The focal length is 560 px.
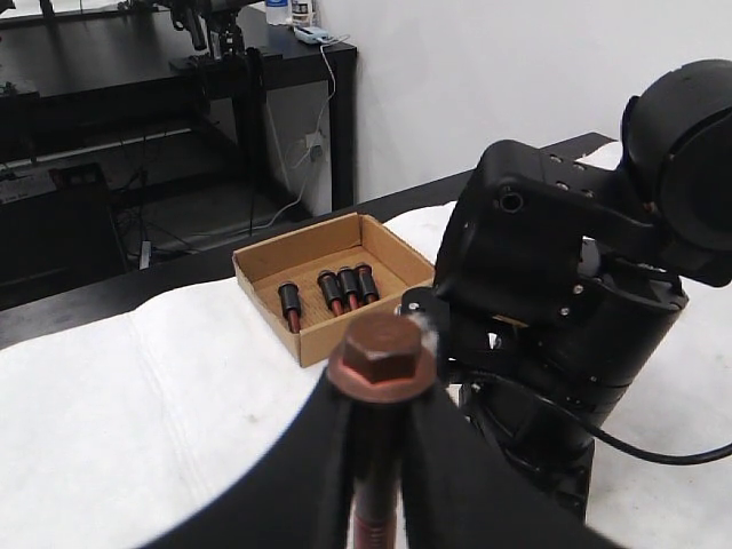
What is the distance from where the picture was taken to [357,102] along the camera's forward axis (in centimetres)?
154.5

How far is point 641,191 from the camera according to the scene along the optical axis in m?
0.241

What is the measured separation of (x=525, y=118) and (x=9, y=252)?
1394 mm

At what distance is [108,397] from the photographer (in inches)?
18.26

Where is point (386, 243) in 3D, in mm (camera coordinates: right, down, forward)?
(20, -7, 613)

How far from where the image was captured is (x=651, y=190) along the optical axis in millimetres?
228

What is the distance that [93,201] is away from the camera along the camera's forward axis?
1.606 metres

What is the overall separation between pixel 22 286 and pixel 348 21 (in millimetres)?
1175

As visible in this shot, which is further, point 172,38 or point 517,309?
point 172,38

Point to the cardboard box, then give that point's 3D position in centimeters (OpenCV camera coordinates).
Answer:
[309, 343], at (-4.9, 8.0, 47.8)

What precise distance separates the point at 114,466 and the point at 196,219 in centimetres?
171.7

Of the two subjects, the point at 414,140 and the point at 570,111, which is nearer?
the point at 570,111

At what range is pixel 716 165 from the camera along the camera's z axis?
21.2 cm

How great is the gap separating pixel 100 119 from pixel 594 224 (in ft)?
3.966

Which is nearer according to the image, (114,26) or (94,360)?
(94,360)

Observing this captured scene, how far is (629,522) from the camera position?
14.59 inches

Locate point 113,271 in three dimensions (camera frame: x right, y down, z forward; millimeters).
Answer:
(-776, 67, 1740)

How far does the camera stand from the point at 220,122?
2441mm
